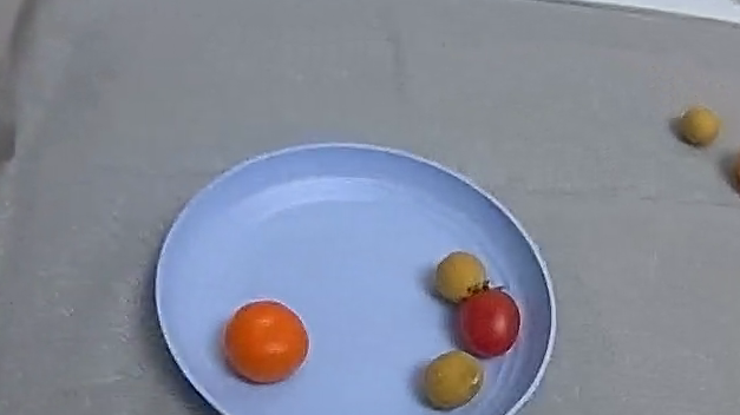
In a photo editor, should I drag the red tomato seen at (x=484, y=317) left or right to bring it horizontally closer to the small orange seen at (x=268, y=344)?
left
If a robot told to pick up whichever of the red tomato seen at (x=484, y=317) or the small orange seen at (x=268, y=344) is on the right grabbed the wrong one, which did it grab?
the small orange
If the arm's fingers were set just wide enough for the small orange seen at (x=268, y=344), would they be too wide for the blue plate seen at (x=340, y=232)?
no
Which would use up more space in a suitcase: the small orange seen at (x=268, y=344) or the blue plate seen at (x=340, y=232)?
the blue plate
